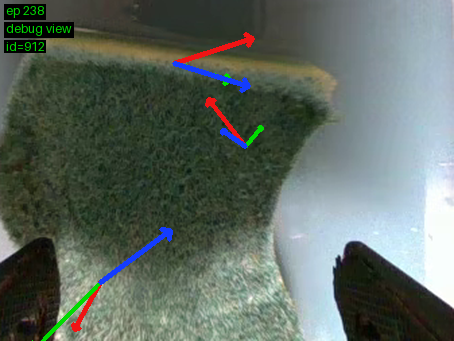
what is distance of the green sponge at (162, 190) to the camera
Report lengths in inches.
3.5 inches

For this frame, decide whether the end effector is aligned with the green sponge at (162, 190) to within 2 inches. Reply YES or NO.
YES

